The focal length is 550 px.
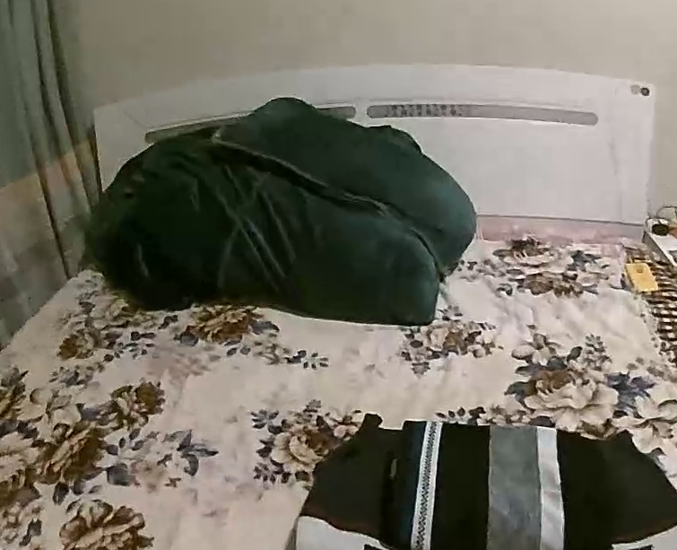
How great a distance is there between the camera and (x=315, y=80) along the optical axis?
180.8 centimetres

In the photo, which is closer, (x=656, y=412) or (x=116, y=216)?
(x=656, y=412)

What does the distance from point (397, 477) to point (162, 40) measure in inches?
64.89

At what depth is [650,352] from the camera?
1.236 meters

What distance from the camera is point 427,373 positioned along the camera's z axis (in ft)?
3.790

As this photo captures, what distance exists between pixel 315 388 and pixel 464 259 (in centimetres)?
76.0

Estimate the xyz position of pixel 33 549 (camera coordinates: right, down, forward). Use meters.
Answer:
(-0.552, 0.420, 0.780)

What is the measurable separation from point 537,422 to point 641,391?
29.3cm

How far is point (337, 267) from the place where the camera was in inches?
52.65

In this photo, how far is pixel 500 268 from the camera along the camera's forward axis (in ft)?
5.310

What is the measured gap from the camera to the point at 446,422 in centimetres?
92.7

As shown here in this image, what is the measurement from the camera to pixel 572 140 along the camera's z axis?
1.811 metres

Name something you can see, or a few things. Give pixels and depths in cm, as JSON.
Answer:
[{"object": "floral bedspread", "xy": [212, 389], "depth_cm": 112.4}, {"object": "small garment", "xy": [495, 519], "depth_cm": 72.2}]

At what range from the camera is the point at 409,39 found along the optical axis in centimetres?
175.5

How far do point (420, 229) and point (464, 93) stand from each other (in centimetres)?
61.2

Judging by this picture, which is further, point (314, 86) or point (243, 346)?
point (314, 86)

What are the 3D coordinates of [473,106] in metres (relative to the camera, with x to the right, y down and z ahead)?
(0.427, -0.588, 1.805)

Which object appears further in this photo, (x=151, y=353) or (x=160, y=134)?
(x=160, y=134)
